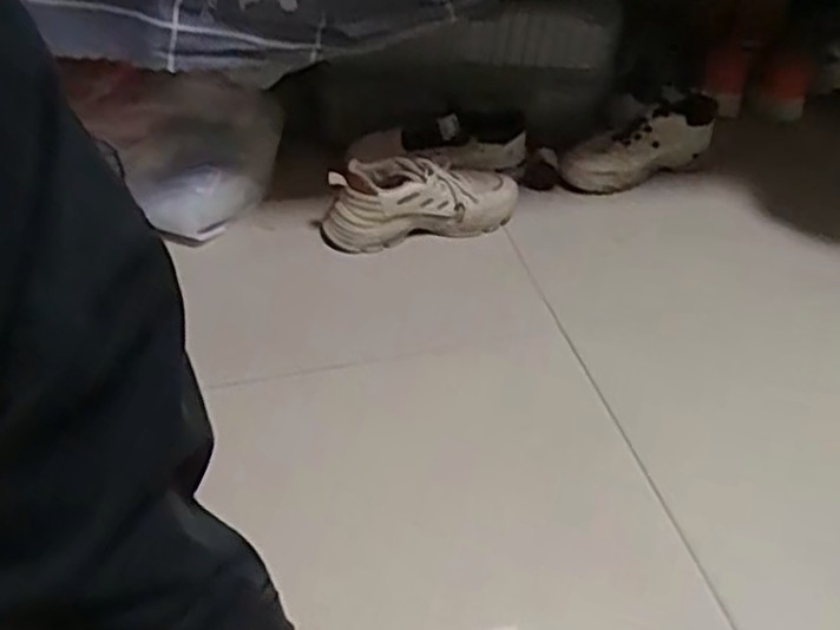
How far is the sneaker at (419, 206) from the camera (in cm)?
116.5
